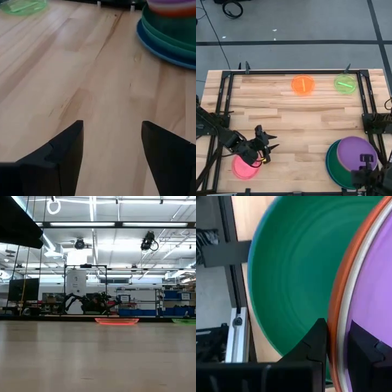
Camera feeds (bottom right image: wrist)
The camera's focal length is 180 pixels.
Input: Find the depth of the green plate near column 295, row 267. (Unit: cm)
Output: Looks like 20.9 cm.
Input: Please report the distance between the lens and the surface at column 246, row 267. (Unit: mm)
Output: Roughly 219 mm from the viewpoint.
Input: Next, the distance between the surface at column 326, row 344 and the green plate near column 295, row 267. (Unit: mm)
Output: Just about 148 mm.
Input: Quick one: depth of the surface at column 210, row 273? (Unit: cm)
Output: I'd estimate 22.9 cm.
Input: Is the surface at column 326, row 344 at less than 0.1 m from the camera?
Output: Yes.
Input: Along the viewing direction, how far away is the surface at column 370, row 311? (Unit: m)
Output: About 0.122 m.
